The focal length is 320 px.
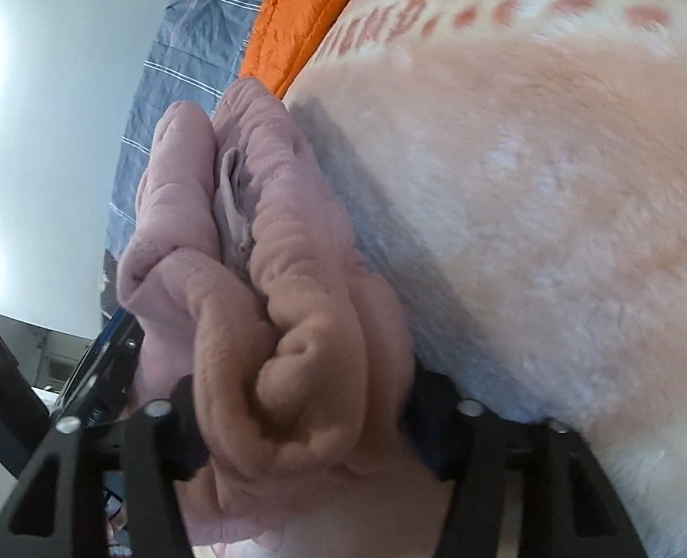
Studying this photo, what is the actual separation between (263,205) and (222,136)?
0.245 feet

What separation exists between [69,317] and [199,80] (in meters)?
1.744

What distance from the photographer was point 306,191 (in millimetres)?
112

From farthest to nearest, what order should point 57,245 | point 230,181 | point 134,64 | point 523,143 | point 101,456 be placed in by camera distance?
point 57,245 → point 134,64 → point 230,181 → point 523,143 → point 101,456

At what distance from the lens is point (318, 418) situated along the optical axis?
0.077 m

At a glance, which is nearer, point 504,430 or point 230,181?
point 504,430

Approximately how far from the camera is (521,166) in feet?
0.263

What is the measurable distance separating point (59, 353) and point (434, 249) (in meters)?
4.722

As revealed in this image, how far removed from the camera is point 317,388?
0.076 m

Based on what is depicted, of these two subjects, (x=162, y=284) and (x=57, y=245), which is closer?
(x=162, y=284)

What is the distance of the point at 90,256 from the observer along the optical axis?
1.308 m

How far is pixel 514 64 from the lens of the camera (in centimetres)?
7.6

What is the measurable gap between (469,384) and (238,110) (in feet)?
0.557

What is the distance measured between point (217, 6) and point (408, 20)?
1030mm

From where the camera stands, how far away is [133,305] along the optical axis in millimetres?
95

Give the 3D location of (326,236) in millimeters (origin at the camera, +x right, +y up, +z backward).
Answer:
(-5, 13, -103)

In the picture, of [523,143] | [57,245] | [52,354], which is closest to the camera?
[523,143]

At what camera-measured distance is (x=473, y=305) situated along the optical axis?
0.094m

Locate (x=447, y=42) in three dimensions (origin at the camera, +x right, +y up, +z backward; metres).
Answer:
(0.045, 0.095, -0.100)

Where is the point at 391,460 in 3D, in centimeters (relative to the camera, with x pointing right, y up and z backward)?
(1.8, -6.4, -10.0)

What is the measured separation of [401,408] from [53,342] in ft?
15.369

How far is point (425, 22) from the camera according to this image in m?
0.112

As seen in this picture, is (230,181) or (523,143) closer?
(523,143)
